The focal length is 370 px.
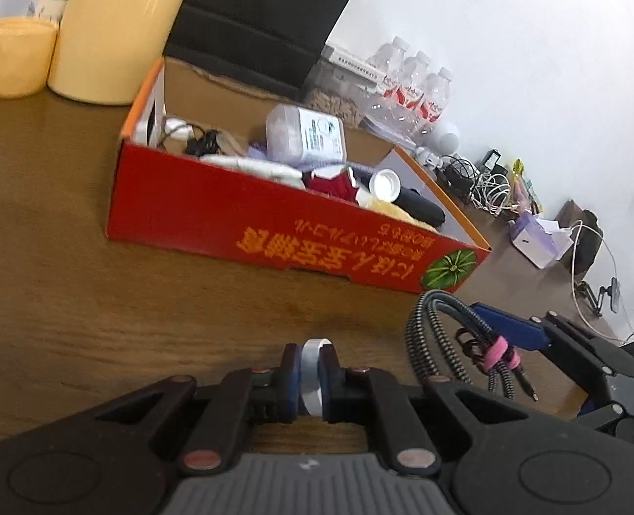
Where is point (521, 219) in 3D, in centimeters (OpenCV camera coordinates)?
(49.0, -9.3, 77.4)

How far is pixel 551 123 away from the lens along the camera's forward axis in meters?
0.83

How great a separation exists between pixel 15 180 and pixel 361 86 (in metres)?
0.48

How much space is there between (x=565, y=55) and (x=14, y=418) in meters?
1.15

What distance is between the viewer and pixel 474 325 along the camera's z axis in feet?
0.70

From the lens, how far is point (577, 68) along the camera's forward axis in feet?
2.36

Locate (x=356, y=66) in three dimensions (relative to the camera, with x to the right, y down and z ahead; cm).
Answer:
(5.9, -28.0, 48.3)

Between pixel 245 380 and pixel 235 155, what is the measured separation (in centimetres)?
24.4

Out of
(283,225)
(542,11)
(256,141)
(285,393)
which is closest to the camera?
(285,393)

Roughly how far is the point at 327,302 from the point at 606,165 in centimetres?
135.7

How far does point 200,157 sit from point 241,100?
0.412ft

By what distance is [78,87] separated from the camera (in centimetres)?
30.4

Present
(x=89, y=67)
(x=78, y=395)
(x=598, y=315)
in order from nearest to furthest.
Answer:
(x=78, y=395), (x=89, y=67), (x=598, y=315)

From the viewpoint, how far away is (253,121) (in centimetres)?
40.3

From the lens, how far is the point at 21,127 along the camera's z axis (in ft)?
0.78

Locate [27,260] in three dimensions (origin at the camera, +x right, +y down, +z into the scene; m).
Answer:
(-0.166, 0.001, 0.161)

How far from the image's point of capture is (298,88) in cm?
52.4

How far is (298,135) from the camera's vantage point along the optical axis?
36.6cm

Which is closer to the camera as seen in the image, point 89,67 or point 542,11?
point 89,67

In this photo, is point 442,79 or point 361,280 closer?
point 361,280

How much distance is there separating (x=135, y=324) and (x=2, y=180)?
162mm

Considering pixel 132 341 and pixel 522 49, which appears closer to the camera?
pixel 132 341

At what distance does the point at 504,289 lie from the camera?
0.49 metres
